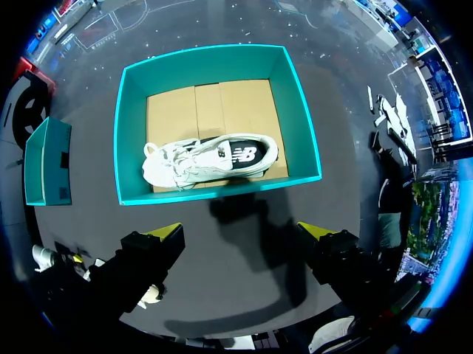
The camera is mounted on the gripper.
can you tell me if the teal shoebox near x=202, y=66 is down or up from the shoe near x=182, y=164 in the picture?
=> Up
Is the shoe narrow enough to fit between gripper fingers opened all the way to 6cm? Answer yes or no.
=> No
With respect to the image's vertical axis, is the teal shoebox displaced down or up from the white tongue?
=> Up
